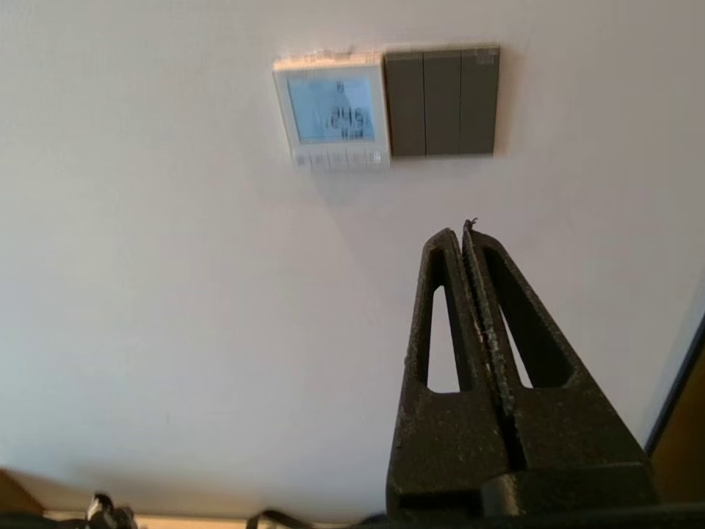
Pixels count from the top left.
Operator: Depth to the buttons located at (338,159), please.
Robot: Around 40.2 cm.
Operator: I'd like the distance from the camera to pixel (9,37).
Robot: Around 40.3 cm.
Operator: Find the depth of pixel (474,450).
Robot: Around 7.1 cm.
Operator: From this vantage point, how far off is pixel (269,33)?
Robot: Around 36.8 cm.
Operator: How far off is pixel (206,325) from whoever took this picture?
Robot: Around 54.3 cm.
Operator: If I'm looking through this camera, how far away is pixel (614,449)?
Robot: Around 6.7 cm.
